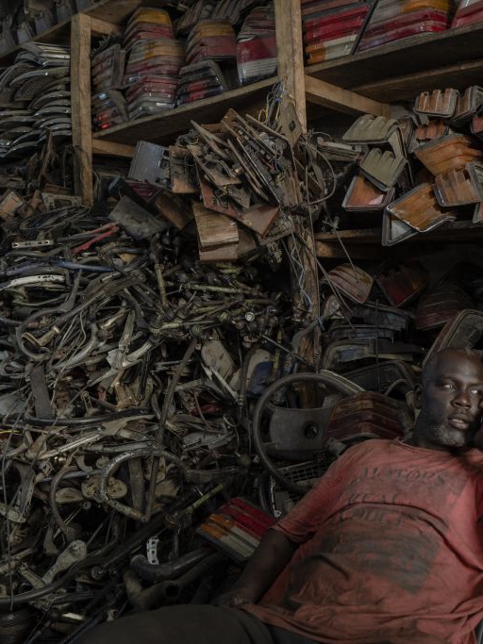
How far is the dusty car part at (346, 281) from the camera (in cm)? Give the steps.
Endpoints: (327, 272), (368, 298)
Physical size: about 30.0 cm
Size in the image = sqrt((368 - 327)^2 + (298 - 272)^2) = 49 px
Focal length: about 750 px
Depth = focal length * physical size / size in the image = 750 * 30.0 / 49 = 459.2 cm
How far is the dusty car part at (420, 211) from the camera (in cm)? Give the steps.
Endpoints: (390, 215), (433, 186)
Physical size: about 27.7 cm
Size in the image = sqrt((433 - 390)^2 + (215 - 186)^2) = 52 px
Depth = focal length * physical size / size in the image = 750 * 27.7 / 52 = 399.5 cm
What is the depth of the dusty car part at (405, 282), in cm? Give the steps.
Endpoints: (383, 295), (423, 269)
Physical size: about 30.0 cm
Size in the image = sqrt((423 - 383)^2 + (295 - 269)^2) = 48 px
Depth = focal length * physical size / size in the image = 750 * 30.0 / 48 = 468.8 cm
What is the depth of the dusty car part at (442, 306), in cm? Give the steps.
Endpoints: (415, 327), (466, 292)
Physical size: about 35.7 cm
Size in the image = sqrt((466 - 415)^2 + (327 - 292)^2) = 62 px
Depth = focal length * physical size / size in the image = 750 * 35.7 / 62 = 431.9 cm
